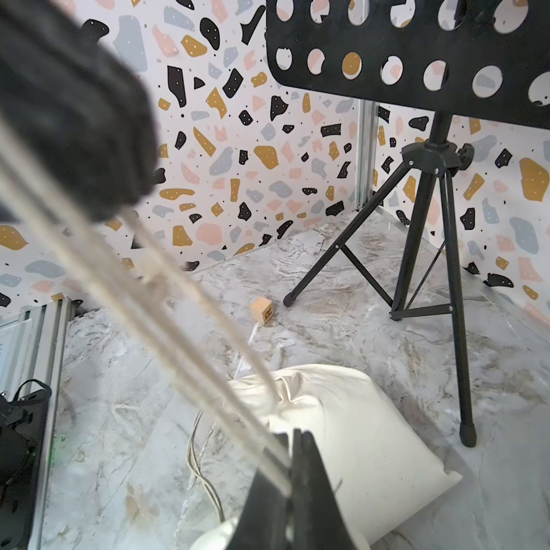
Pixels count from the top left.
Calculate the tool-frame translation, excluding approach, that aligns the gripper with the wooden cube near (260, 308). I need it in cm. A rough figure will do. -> Left 6 cm / down 20 cm.
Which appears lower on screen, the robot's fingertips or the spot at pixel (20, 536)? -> The spot at pixel (20, 536).
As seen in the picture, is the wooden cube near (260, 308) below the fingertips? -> No.
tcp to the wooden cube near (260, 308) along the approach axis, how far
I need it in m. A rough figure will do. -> About 0.38 m.
